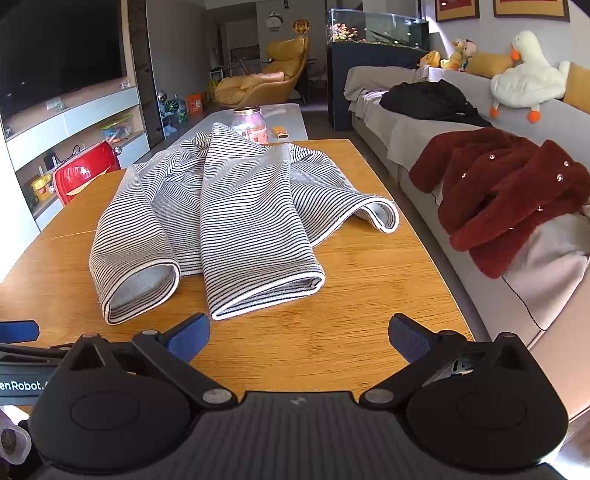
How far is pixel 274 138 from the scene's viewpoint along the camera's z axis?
0.950 m

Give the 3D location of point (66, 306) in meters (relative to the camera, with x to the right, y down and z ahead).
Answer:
(-0.238, 0.058, 0.204)

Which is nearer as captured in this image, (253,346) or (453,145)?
(253,346)

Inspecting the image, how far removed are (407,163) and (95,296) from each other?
1237 millimetres

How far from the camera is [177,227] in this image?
11.06 inches

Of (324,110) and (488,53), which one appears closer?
(488,53)

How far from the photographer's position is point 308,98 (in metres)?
3.950

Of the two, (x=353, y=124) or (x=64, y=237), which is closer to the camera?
(x=64, y=237)

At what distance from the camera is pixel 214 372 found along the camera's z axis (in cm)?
16.1

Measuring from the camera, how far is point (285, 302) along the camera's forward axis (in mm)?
206

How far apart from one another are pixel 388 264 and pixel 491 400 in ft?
0.632

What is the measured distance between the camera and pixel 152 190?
319mm

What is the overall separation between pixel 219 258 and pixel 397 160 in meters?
1.226

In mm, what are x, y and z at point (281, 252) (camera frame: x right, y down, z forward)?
(-14, 1, 229)

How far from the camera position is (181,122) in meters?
3.406

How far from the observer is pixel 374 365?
0.160 m

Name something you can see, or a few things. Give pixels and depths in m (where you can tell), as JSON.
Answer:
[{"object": "grey sofa", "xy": [545, 295]}, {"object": "dark red fuzzy coat", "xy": [508, 199], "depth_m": 0.434}, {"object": "jar", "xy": [249, 123], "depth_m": 0.800}, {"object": "table", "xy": [361, 314], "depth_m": 0.194}]

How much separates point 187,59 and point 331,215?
497.4cm
